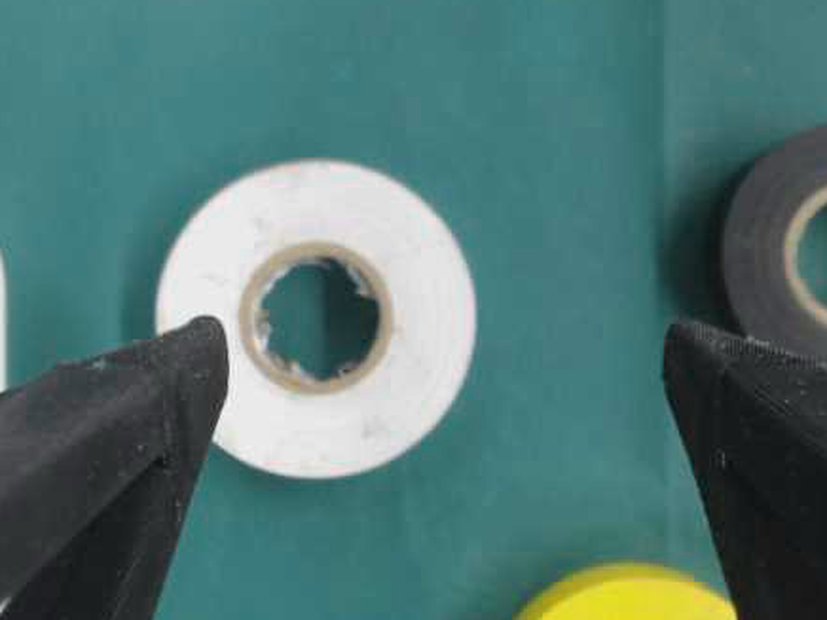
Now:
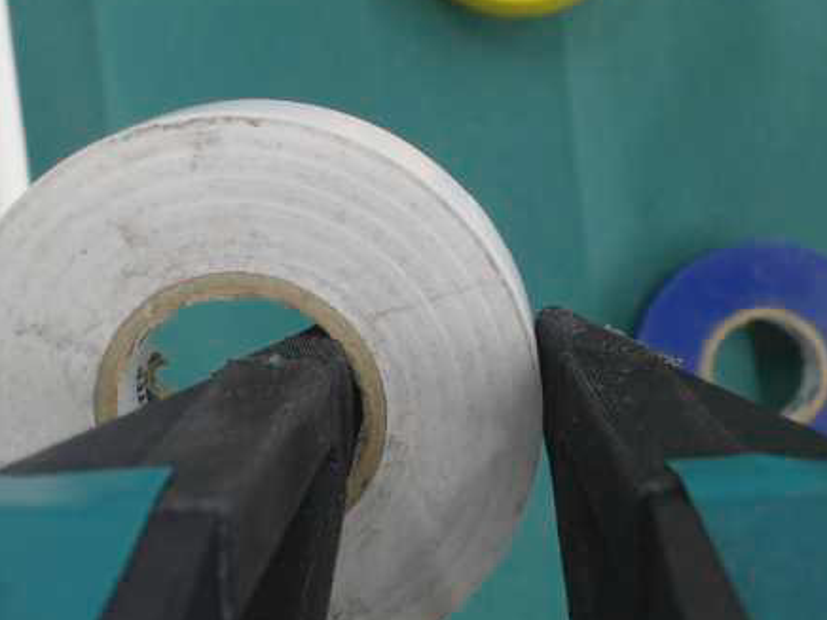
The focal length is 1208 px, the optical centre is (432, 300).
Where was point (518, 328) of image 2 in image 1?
moved
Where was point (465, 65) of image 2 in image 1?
out of view
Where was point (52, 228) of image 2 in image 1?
moved
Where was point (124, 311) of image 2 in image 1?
moved
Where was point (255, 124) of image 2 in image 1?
moved
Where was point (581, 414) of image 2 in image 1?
on the gripper
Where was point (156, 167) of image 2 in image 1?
moved
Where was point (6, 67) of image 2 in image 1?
out of view
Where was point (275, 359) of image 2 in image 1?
on the gripper
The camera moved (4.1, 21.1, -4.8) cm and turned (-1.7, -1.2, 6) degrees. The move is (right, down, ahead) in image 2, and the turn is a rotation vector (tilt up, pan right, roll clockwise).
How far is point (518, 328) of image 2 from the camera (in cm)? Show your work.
Match in image 1: it moved, so can't triangulate
Depth by eye ~ 14.6 cm
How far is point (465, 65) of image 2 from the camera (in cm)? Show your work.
Match in image 1: out of view, so can't triangulate
Depth by eye ~ 35.9 cm
